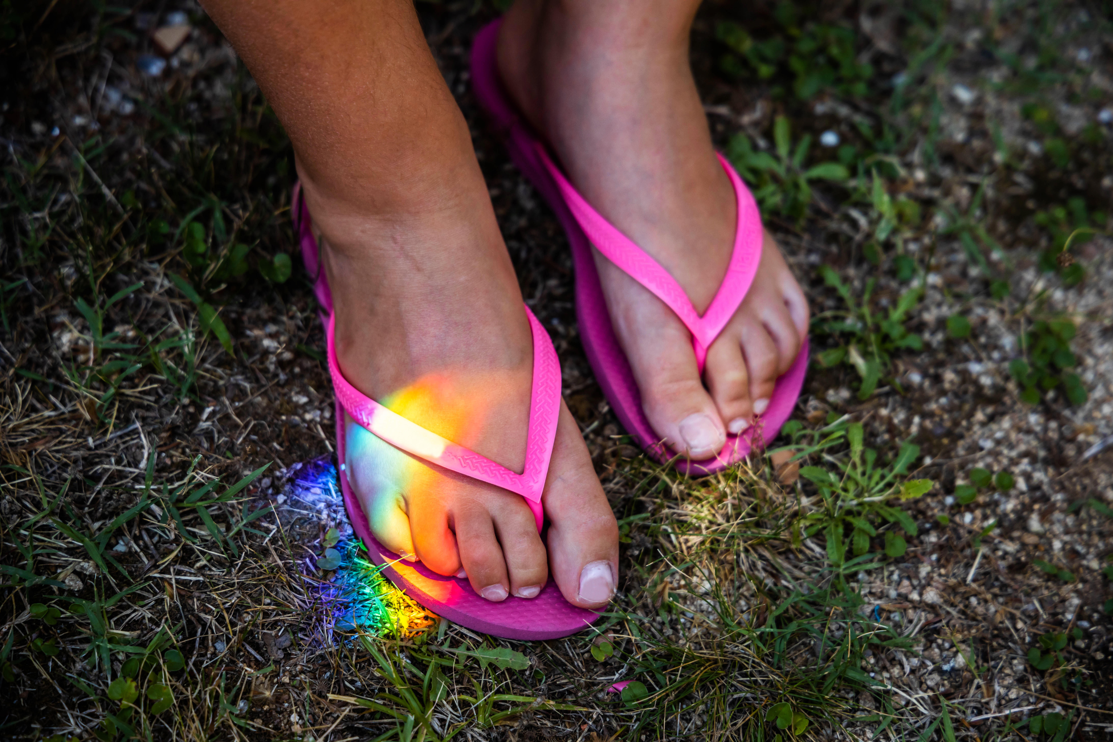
What width must the gripper clear to close on the y-shaped strap at column 461, row 454 in cm? Answer in a sentence. The true width of the y-shaped strap at column 461, row 454 is 7.7 cm.
How wide is the pink flip flop at column 639, row 270 from the gripper's point of view in cm? Answer in a sentence. Width-wise, the pink flip flop at column 639, row 270 comes in at 8.9 cm.
How far are the pink flip flop at column 639, row 270 and the y-shaped strap at column 461, row 454 from each other in cm? Answer in a sentence. As the crow flies, the pink flip flop at column 639, row 270 to the y-shaped strap at column 461, row 454 is 10.8 cm.
